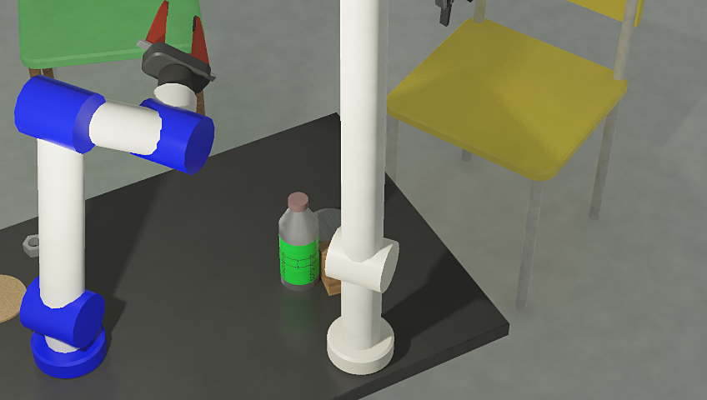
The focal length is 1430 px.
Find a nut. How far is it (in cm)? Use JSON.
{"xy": [31, 242], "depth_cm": 226.7}
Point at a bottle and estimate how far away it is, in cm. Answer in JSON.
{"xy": [298, 245], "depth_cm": 213.7}
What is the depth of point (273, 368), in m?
2.099
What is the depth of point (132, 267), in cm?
224.2
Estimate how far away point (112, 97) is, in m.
3.966
